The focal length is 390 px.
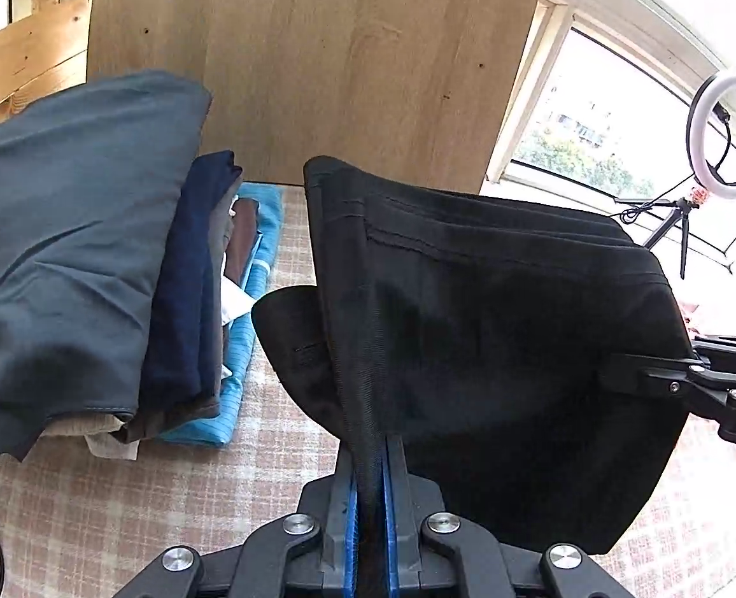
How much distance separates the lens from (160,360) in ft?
0.660

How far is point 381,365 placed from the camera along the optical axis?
0.111 m

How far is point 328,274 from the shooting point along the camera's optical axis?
110 mm

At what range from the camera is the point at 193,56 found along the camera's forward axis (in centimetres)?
38.4

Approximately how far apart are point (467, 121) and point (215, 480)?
50.0cm

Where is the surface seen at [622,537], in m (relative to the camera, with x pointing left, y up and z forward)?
(-0.238, -0.212, 0.254)

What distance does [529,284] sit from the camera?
0.476ft

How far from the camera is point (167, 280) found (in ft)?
0.709

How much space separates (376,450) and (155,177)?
22.9 centimetres

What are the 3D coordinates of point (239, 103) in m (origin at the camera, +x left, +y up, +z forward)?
(0.162, 0.252, 0.434)

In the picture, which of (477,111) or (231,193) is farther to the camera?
(477,111)

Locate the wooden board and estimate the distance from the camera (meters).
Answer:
[315,39], 0.396 meters

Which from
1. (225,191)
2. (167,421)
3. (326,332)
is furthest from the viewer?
(225,191)

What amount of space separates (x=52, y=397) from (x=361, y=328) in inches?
6.60

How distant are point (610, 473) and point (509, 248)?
0.118 meters

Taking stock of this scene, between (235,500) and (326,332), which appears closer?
(326,332)

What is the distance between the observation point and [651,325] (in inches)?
5.37

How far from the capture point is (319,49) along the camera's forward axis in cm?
40.5

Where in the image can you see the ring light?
(733, 136)
